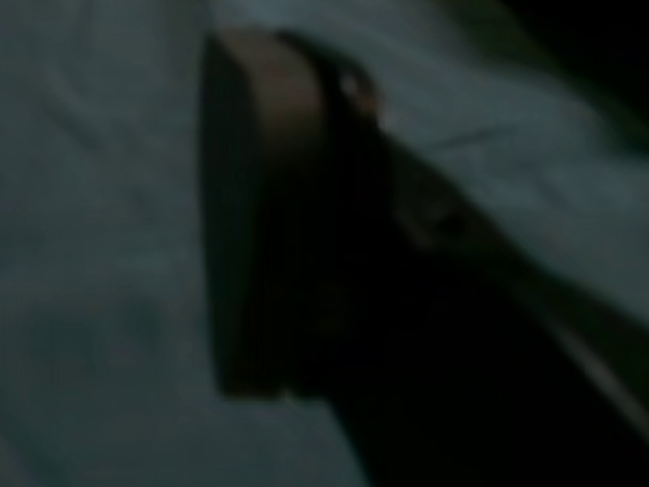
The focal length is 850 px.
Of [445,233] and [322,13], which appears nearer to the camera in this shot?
[445,233]

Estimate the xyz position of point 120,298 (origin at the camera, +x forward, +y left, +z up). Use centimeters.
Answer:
(25.5, 6.2, -1.7)

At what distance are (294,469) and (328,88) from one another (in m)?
0.174

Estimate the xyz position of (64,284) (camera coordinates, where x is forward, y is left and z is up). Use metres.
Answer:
(0.252, 0.079, -0.013)

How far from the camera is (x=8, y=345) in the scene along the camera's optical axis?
0.242m

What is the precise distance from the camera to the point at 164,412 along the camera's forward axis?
246 mm

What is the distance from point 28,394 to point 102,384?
0.071ft

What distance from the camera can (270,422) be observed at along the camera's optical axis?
253 millimetres

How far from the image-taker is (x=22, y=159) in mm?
263

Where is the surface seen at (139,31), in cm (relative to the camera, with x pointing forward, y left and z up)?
(29.1, 6.5, 7.5)

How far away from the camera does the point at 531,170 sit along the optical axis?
303 millimetres

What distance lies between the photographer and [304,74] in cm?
9.6

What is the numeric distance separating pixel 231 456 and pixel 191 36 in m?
0.142

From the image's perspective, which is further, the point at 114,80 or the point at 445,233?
the point at 114,80

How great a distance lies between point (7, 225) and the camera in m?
0.254

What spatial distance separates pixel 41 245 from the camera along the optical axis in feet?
0.835

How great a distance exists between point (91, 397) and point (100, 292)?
32mm

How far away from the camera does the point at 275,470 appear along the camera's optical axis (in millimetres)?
248

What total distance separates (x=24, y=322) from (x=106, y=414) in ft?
0.121

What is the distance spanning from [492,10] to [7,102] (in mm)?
177
